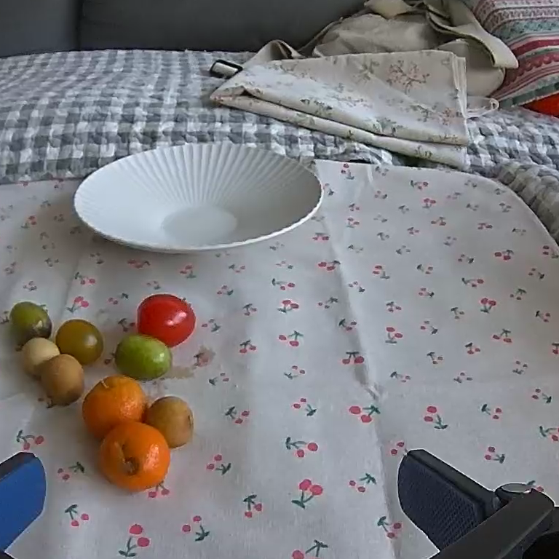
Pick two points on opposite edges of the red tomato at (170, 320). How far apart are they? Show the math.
Actual span: about 3.8 cm
Endpoints: (138, 306), (192, 330)
Span in the image = sqrt((192 - 138)^2 + (330 - 306)^2) = 59 px
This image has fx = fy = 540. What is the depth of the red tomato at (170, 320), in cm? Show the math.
Depth = focal length * actual span / span in the image = 540 * 3.8 / 59 = 34.8 cm
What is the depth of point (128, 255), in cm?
44.4
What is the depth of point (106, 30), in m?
0.939
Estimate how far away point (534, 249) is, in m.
0.406
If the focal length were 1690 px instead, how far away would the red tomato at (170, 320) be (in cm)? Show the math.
Depth = focal length * actual span / span in the image = 1690 * 3.8 / 59 = 108.8 cm
